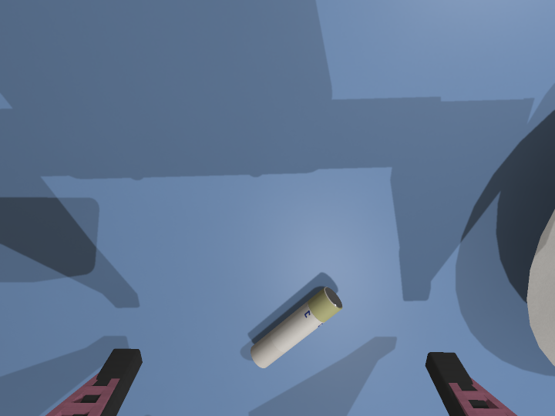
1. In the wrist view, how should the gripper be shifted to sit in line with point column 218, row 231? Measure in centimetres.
left by 2.5 centimeters, up by 4.4 centimeters
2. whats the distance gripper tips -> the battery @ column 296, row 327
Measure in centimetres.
1.2 centimeters
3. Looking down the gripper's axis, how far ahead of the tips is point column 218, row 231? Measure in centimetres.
1.8 centimeters
